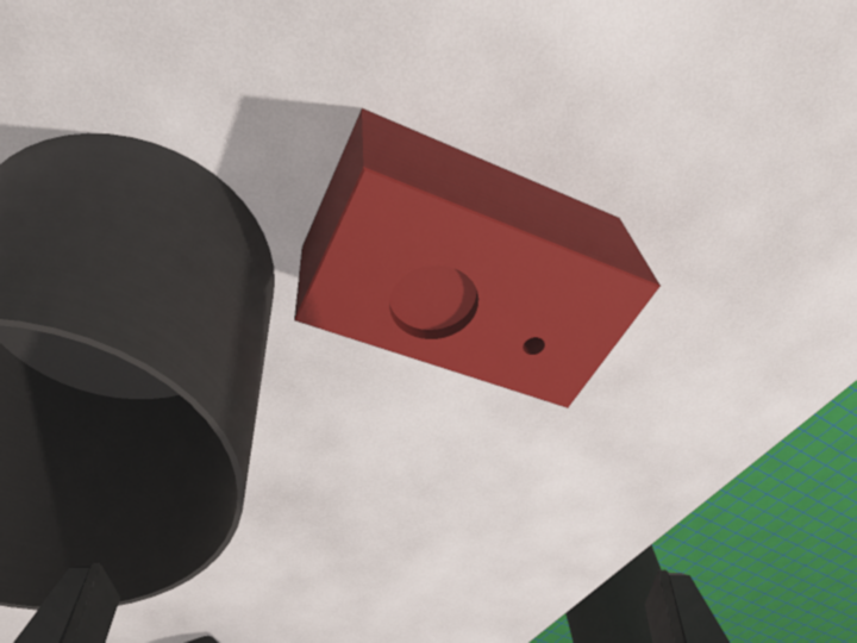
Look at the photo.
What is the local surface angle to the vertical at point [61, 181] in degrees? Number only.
0
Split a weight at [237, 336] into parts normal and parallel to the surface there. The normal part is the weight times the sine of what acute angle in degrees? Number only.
0
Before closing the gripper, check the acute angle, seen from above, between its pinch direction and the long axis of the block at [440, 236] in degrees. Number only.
26
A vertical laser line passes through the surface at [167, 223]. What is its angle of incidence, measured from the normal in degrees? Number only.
90
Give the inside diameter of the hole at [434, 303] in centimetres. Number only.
2.2
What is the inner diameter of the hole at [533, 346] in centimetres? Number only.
0.6
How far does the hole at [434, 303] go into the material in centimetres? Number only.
0.4
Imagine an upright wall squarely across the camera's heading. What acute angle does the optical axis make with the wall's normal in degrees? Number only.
54
